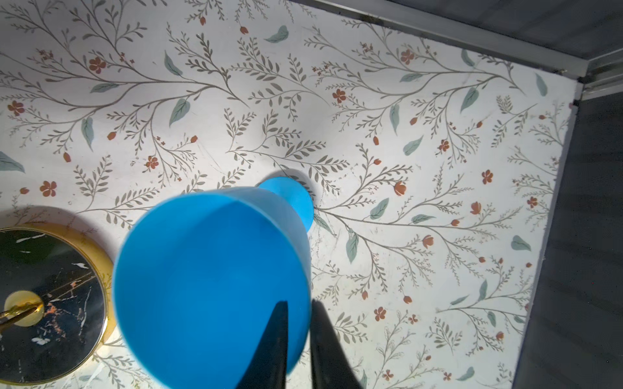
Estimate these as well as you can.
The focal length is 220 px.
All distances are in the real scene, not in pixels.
Measure how far the point at column 249, row 142 and the point at column 349, row 193 are from each other. Use a full sentence.
Answer:
The distance of the point at column 249, row 142 from the point at column 349, row 193 is about 12.9 centimetres.
depth of the point at column 506, row 136
Use a full sentence.
Answer:
Seen from the camera, the point at column 506, row 136 lies at a depth of 27.7 centimetres.
Farther one, the point at column 450, row 319 or the point at column 249, row 142? Use a full sentence.
Answer:
Between the point at column 450, row 319 and the point at column 249, row 142, the more distant from the lens is the point at column 450, row 319.
What is the true 3D distance from the point at column 414, row 47 to the point at column 315, row 244? Use a full sentence.
Answer:
Going straight from the point at column 414, row 47 to the point at column 315, row 244 covers 24.9 centimetres.
distance camera the point at column 349, row 193
Use a full sentence.
Answer:
The point at column 349, row 193 lies at roughly 26.2 centimetres from the camera.
need distance the point at column 506, row 136 to the point at column 450, row 319
Use a full sentence.
Answer:
Between the point at column 506, row 136 and the point at column 450, row 319, the distance is 23.3 centimetres.
What distance separates the point at column 500, row 184 from the camera? Use a full sentence.
Answer:
Measured from the camera, the point at column 500, row 184 is 28.1 centimetres away.
